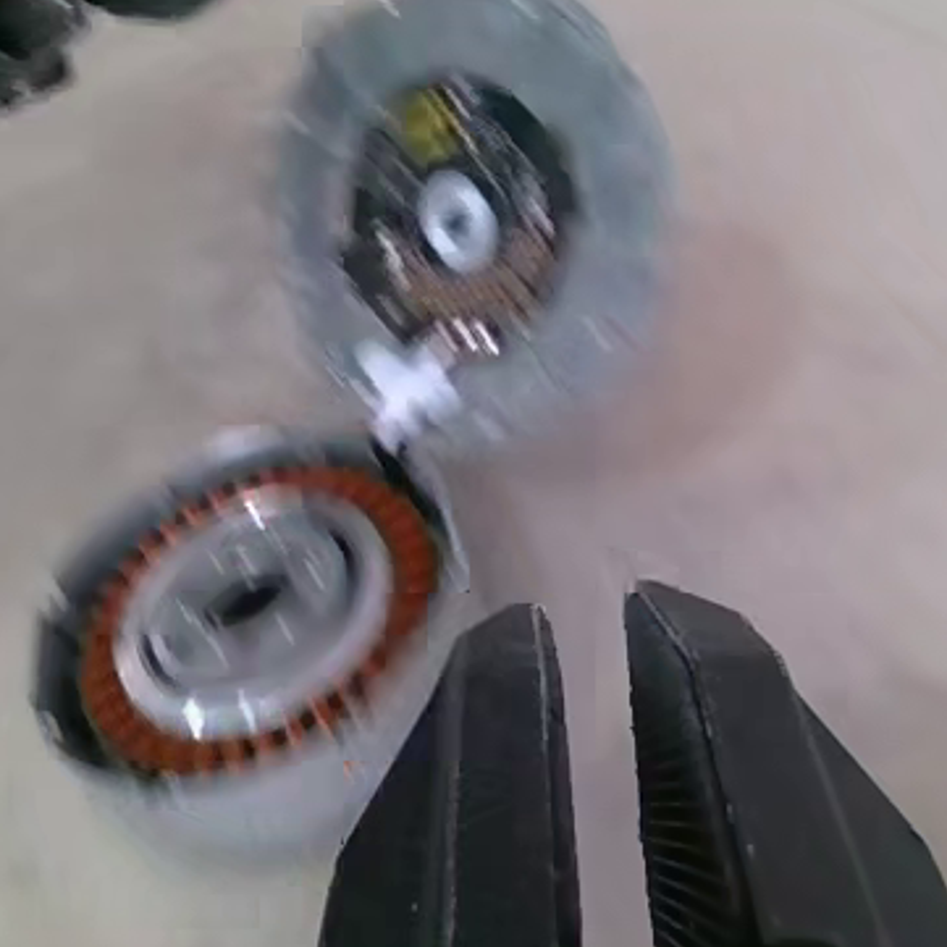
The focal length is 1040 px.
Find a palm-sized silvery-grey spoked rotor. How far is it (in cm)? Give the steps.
Location: (473, 156)
Edge pixels: (290, 289), (658, 123)
Apparent span = sqrt((658 - 290)^2 + (289 - 123)^2) = 404 px
Actual span ≈ 8.4 cm
Depth = focal length * actual span / apparent span = 1040 * 8.4 / 404 = 21.6 cm
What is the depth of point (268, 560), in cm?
21.2
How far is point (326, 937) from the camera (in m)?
0.063
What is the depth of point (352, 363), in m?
0.219
